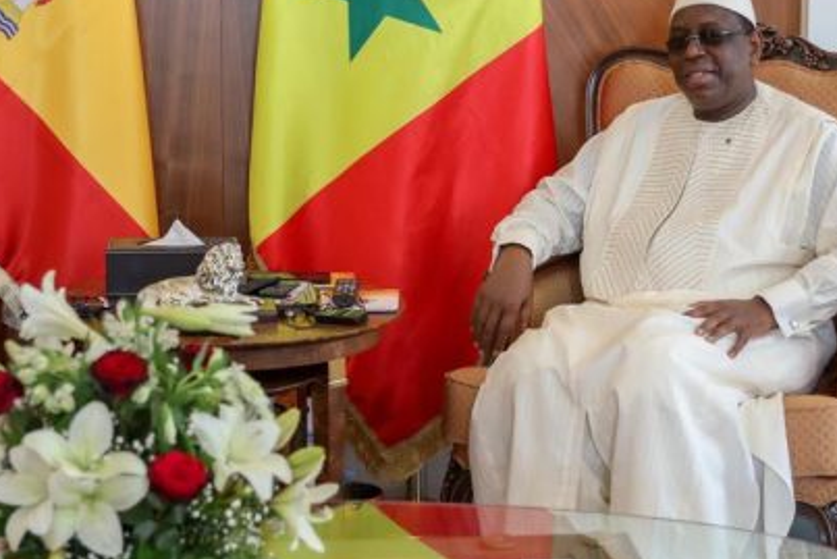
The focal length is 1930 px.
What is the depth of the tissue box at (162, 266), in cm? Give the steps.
Opposite edges: (105, 252), (207, 251)
True size ≈ 19.5 cm
Apparent size = √((207 - 105)² + (252 - 251)²) = 102 px
Distance from the camera = focal length · true size / apparent size = 1930 · 19.5 / 102 = 369.0 cm
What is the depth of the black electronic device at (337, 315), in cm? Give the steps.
Opposite edges: (314, 316), (367, 316)
True size ≈ 9.7 cm
Apparent size = 367 - 314 = 53 px
Distance from the camera = focal length · true size / apparent size = 1930 · 9.7 / 53 = 353.2 cm
